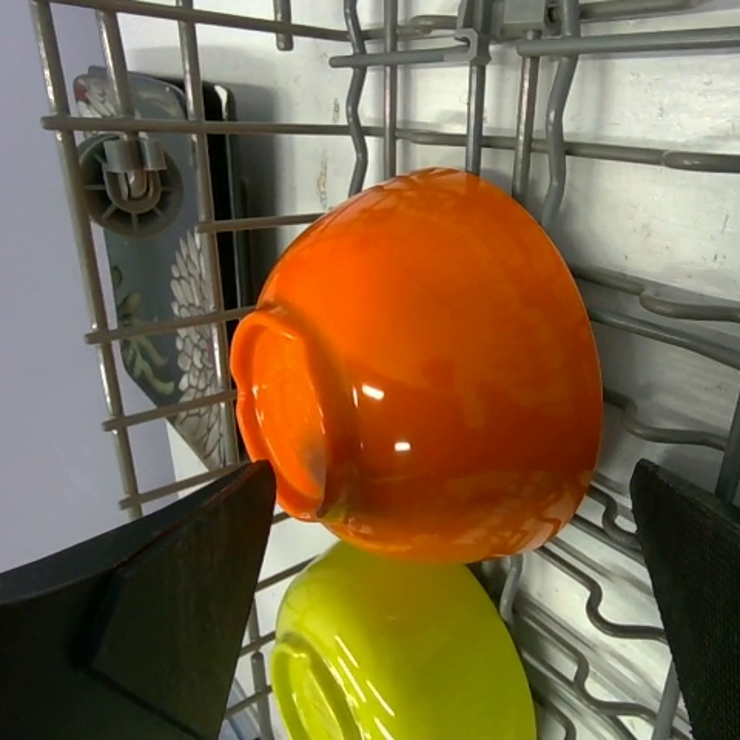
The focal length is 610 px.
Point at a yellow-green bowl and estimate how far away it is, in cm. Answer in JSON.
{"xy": [396, 651], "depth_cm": 18.6}
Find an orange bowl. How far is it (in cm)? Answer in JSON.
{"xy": [413, 358], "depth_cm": 12.9}
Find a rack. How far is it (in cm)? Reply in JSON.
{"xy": [546, 31], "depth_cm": 14.1}
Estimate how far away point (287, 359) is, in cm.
14.5
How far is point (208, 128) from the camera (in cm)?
17.8
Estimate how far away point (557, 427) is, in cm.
13.7
